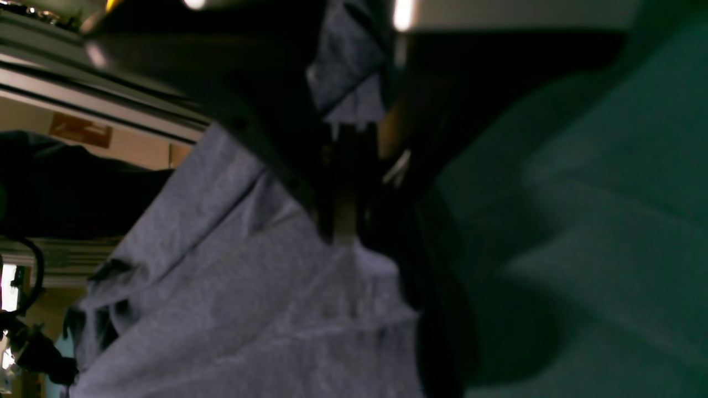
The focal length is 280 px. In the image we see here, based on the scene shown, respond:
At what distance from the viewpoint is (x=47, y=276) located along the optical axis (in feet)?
2.435

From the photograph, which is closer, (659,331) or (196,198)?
(659,331)

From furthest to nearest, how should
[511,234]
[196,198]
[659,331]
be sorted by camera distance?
[196,198] > [511,234] > [659,331]

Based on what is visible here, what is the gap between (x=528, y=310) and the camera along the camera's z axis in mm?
87

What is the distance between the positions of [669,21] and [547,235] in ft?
0.222

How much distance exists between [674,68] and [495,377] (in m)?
0.098

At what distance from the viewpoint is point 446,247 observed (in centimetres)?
9.9

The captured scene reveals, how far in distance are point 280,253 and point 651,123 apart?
0.485 ft

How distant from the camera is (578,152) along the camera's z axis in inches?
3.38

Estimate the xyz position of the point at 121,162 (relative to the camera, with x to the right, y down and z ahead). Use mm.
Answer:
(-728, -109, 938)

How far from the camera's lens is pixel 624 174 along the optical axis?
0.078 metres

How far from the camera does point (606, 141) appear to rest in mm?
82

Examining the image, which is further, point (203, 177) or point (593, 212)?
point (203, 177)

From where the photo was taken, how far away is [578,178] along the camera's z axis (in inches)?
3.34

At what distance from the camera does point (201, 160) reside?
0.261 m

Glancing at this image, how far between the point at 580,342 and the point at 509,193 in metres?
0.043

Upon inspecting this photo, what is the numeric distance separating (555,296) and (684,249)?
3.1cm

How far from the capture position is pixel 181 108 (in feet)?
1.136

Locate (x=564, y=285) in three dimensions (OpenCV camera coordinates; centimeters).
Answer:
(5.8, 2.4, 8.2)

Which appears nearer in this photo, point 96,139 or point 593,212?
point 593,212

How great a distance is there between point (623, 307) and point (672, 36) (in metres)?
0.074

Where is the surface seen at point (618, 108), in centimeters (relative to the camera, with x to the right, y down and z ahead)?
(7.3, -2.5, 8.2)

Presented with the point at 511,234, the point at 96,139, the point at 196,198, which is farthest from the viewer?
the point at 96,139
